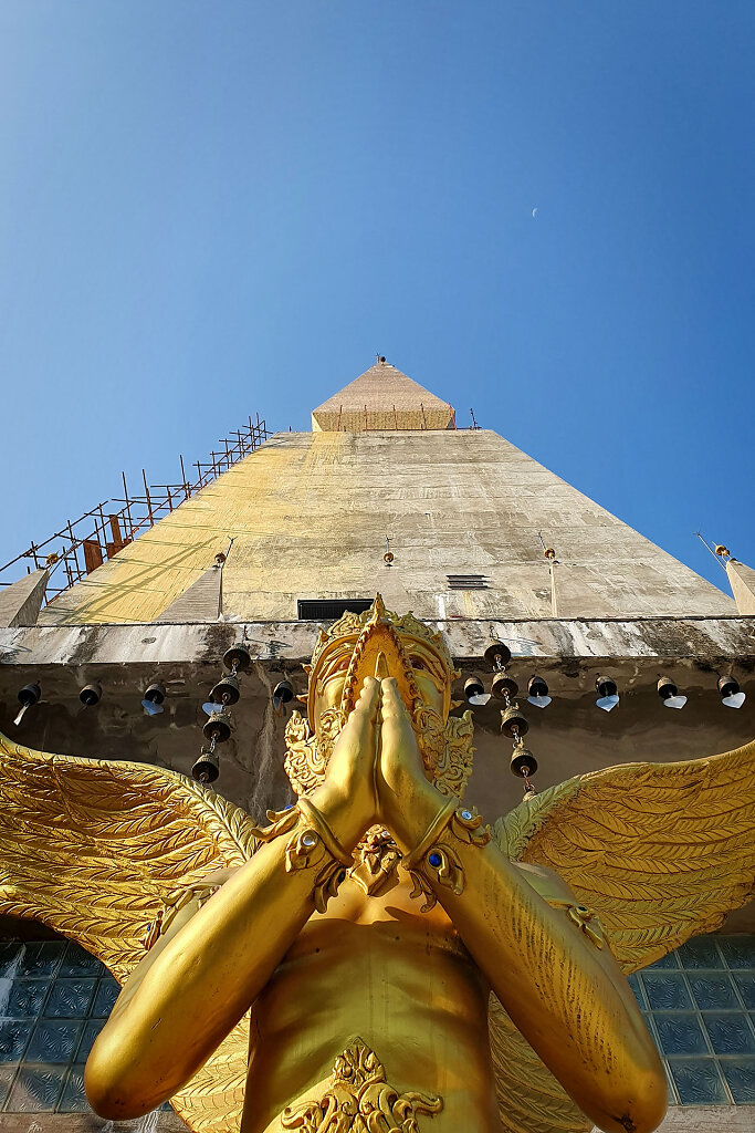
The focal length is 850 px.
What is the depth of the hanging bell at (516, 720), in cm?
424.2
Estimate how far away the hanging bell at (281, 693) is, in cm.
465.6
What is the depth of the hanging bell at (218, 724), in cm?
417.6
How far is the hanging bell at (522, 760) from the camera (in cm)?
397.7
